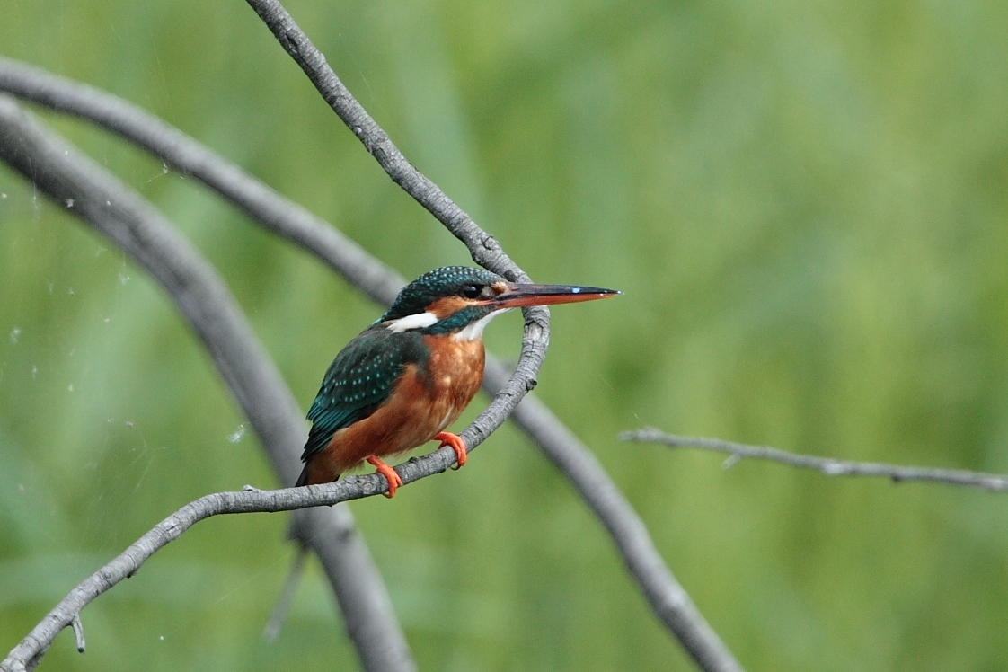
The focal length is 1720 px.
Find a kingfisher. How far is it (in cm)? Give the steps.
Pixel: (414, 372)
Endpoints: (296, 483), (542, 284)
Apparent size = sqrt((542 - 296)**2 + (483 - 284)**2) = 316 px
Actual size ~ 9.9 cm
Depth = focal length * actual size / apparent size = 1720 * 9.9 / 316 = 53.9 cm
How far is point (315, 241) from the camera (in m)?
0.693
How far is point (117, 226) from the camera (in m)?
0.699
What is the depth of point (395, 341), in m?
0.541
